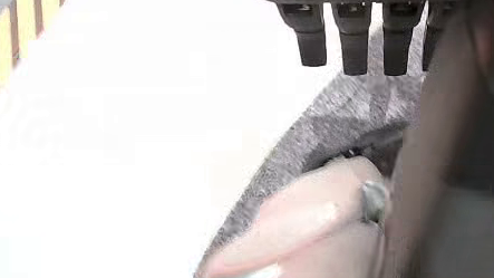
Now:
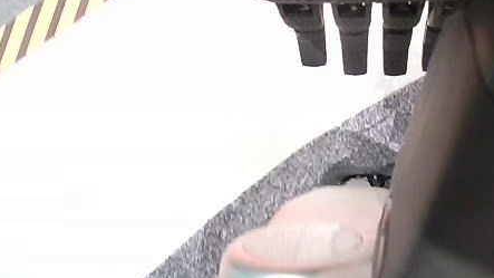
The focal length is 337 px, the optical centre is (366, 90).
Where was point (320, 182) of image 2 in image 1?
[300, 175]
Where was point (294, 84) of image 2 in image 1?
[242, 90]
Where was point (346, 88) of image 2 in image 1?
[295, 77]
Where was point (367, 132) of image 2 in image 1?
[329, 112]
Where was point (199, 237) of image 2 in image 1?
[199, 269]
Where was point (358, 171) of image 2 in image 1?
[333, 152]
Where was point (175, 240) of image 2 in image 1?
out of view
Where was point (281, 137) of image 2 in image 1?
[247, 146]
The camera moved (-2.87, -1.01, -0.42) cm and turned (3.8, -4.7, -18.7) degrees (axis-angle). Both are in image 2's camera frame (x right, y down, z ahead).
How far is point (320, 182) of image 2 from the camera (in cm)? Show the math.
In image 1: (300, 175)
Lens distortion: small
Without the rotation = (300, 175) rotated by (-3.8, 4.7, 18.7) degrees = (300, 176)
Disparity in x = 300 - 320 = -20 px
Pixels from centre = 300 - 366 = -66 px
Depth = (focal length * move right - pixels from centre * move ahead) / disparity = (337 * (-2.87) - (-66) * (-0.42)) / (-20) = (-967.19 - 27.72) / (-20) = -994.91 / (-20) = 49.7 cm
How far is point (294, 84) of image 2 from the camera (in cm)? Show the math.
In image 1: (242, 90)
Lens distortion: small
Without the rotation = (242, 90) rotated by (-3.8, 4.7, 18.7) degrees = (275, 77)
Disparity in x = 275 - 294 = -19 px
Pixels from centre = 275 - 366 = -91 px
Depth = (focal length * move right - pixels from centre * move ahead) / disparity = (337 * (-2.87) - (-91) * (-0.42)) / (-19) = (-967.19 - 38.22) / (-19) = -1005.41 / (-19) = 52.9 cm
